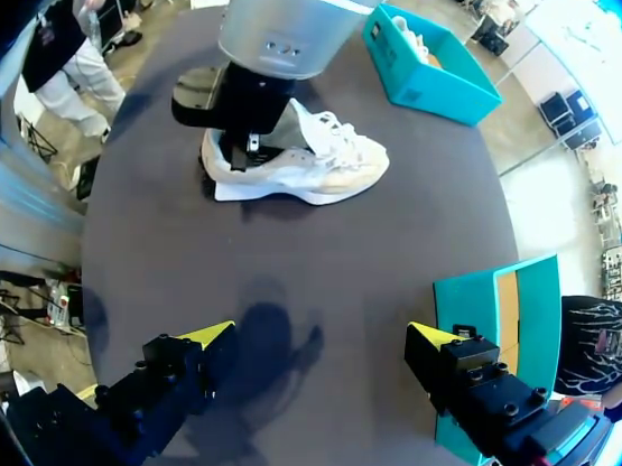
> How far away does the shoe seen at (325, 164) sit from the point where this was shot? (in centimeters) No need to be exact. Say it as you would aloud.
Thirty centimetres.
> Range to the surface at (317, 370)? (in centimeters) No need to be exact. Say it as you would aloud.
Thirty-one centimetres.
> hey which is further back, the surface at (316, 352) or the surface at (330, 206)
The surface at (330, 206).
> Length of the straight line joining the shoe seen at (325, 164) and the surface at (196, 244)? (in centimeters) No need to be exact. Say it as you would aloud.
Twenty-two centimetres.
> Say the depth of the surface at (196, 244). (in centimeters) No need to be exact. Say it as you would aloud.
Thirty-three centimetres.
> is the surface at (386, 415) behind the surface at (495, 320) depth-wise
Yes.
